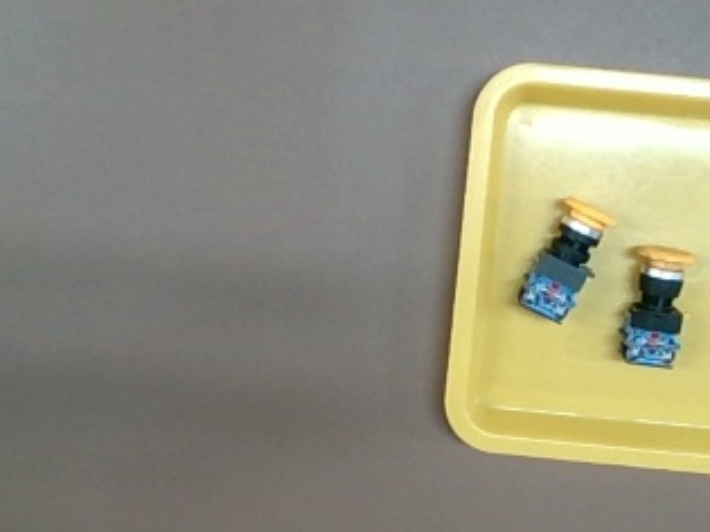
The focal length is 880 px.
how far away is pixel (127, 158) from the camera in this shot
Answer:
About 62.3 centimetres from the camera.
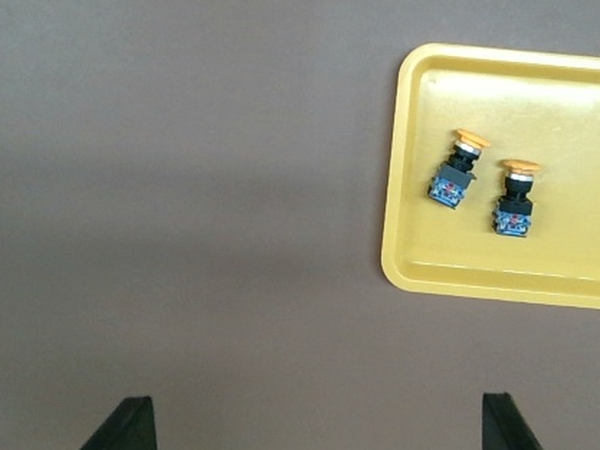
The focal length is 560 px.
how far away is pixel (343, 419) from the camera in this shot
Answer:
About 67.5 centimetres from the camera.
